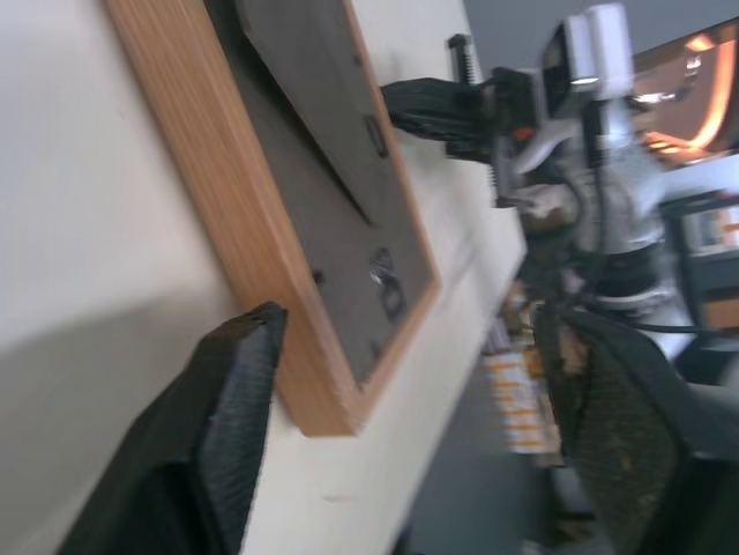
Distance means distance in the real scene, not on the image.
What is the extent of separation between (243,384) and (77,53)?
0.313 ft

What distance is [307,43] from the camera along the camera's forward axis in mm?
154

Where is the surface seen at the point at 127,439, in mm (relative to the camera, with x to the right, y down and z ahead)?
(-34, 23, 63)

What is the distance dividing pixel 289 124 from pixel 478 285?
12.33 inches

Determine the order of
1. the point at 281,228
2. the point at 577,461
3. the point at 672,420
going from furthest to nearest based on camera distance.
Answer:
the point at 281,228 → the point at 577,461 → the point at 672,420

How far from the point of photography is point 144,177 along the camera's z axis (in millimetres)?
119

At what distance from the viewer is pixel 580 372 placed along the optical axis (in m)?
0.082

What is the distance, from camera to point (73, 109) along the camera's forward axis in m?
0.106

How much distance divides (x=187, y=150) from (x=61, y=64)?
33mm

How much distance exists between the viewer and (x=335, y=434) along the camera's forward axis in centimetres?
13.5

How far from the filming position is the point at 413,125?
0.903 feet

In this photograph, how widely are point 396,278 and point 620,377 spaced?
12.5 centimetres

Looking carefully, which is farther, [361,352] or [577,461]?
[361,352]

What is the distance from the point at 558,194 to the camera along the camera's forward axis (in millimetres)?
295

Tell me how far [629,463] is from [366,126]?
166 millimetres

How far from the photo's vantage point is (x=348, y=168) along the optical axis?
0.538 ft

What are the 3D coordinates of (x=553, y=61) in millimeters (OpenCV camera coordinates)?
(96, -112, 234)

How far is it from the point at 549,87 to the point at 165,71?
205 mm

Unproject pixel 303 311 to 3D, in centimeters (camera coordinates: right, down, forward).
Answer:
(-1.7, 0.9, 12.0)

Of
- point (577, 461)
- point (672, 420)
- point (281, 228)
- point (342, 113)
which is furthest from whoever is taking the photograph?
point (342, 113)

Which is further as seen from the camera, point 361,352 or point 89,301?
point 361,352

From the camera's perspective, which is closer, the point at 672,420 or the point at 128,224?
the point at 672,420

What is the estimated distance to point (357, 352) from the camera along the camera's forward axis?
142mm
